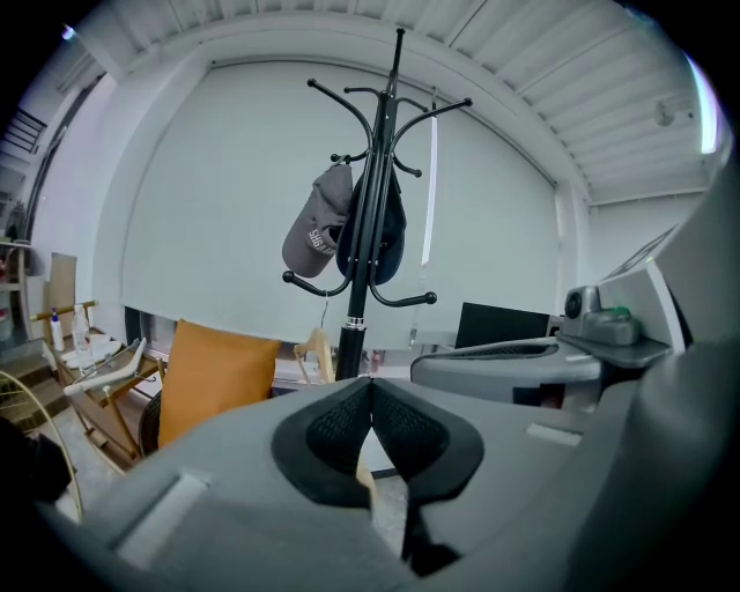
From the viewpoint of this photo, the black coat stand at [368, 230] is 0.327 metres away.
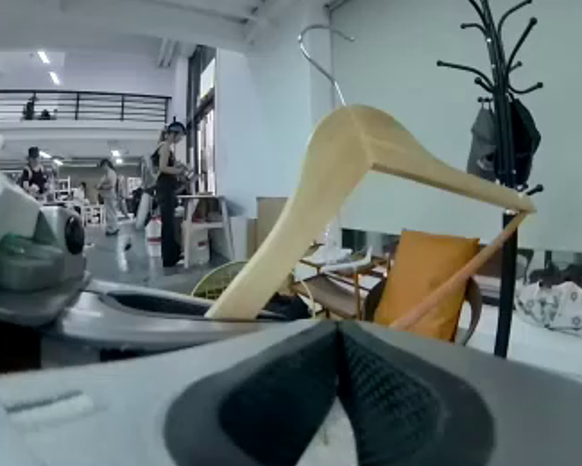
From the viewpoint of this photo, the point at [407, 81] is 1.361 metres away.
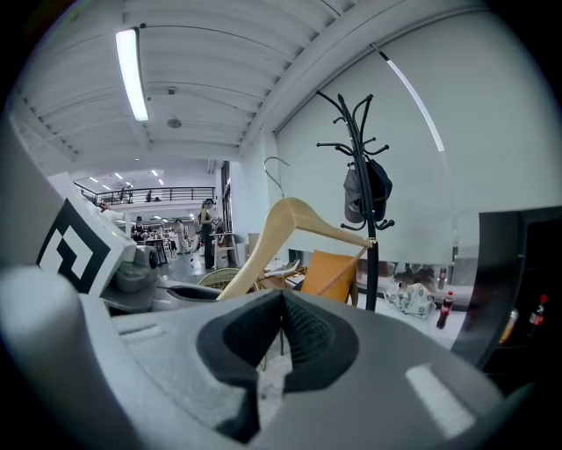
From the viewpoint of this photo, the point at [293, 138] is 1.594 metres away.
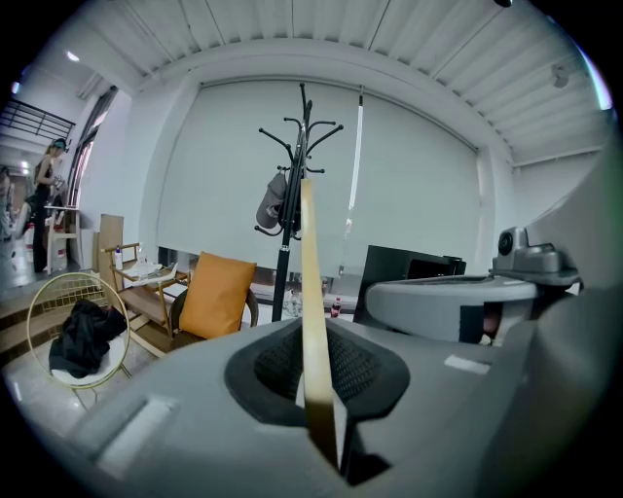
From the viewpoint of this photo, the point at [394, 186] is 1.112 metres away.
